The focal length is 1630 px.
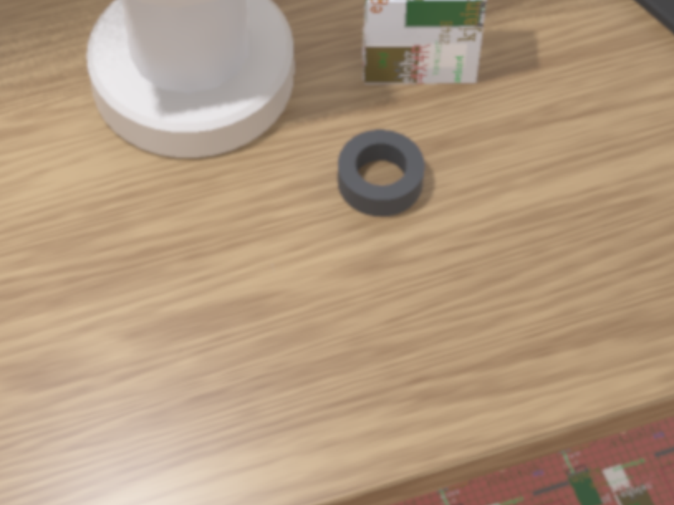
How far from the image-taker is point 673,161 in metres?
1.033

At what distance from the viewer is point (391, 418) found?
3.065 ft

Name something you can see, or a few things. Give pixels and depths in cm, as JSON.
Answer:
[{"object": "box", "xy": [423, 24], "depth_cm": 101.4}]

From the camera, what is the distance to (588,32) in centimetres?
109.0

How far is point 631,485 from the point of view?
1.921m

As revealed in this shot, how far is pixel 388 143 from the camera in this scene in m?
1.015

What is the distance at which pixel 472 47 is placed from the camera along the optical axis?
1034 millimetres

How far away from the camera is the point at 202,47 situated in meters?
0.981
